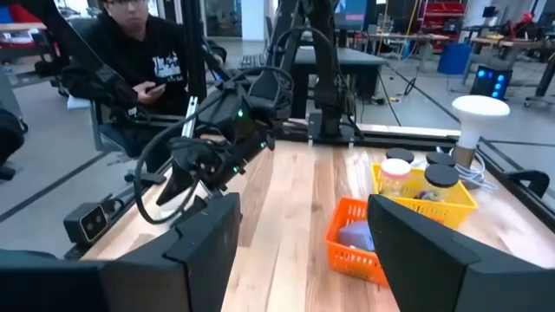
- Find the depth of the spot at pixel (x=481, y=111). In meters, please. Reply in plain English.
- Roughly 0.52 m from the viewpoint.
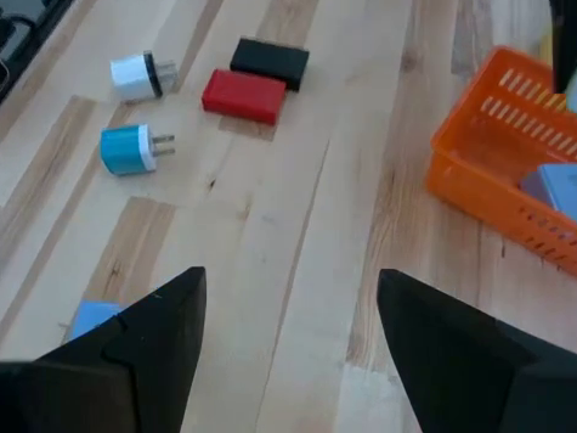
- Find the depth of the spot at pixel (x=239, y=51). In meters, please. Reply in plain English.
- Roughly 0.34 m from the viewpoint.
